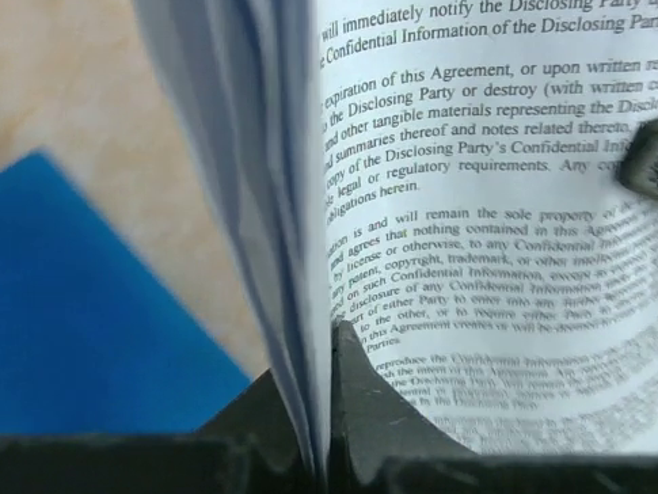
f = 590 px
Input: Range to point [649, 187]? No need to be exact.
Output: 13 cm
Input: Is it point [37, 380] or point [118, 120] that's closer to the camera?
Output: Point [37, 380]
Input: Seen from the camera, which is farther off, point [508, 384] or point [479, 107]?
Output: Point [508, 384]
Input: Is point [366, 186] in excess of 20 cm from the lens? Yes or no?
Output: No
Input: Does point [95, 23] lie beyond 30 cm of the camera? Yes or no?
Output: Yes
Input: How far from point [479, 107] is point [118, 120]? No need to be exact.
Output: 39 cm
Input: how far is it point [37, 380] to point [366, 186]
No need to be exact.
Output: 32 cm
